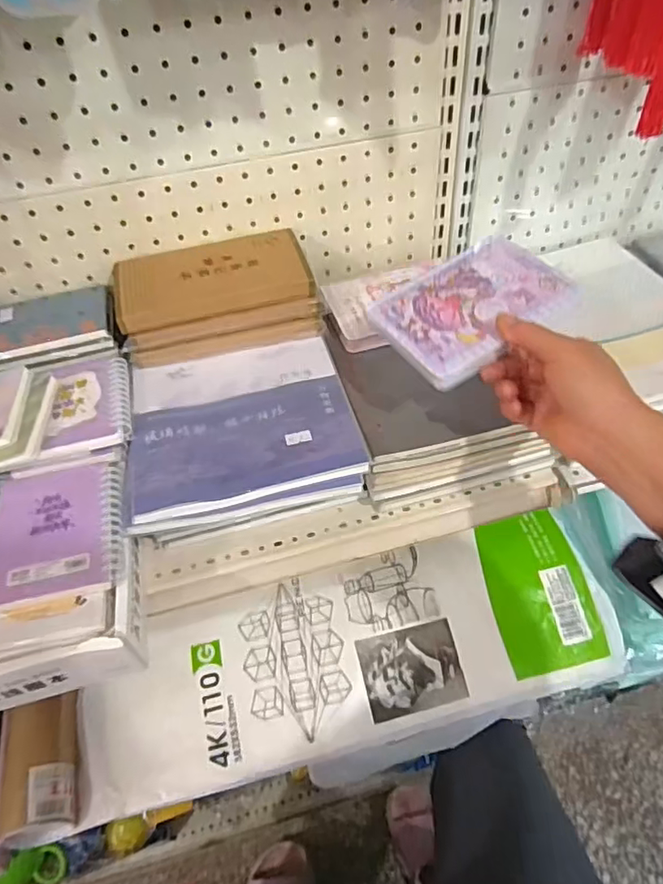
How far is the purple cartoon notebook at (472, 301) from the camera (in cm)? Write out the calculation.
Edges: (402, 357), (539, 257)
Actual span ≈ 13.9 cm
Span in the image = √((539 - 402)² + (357 - 257)²) = 170 px
Focal length ≈ 570 px
Depth = focal length × actual span / span in the image = 570 × 13.9 / 170 = 46.6 cm
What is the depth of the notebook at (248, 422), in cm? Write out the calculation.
Edges: (128, 484), (362, 431)
Actual span ≈ 20.8 cm
Span in the image = √((362 - 128)² + (484 - 431)²) = 240 px
Depth = focal length × actual span / span in the image = 570 × 20.8 / 240 = 49.4 cm
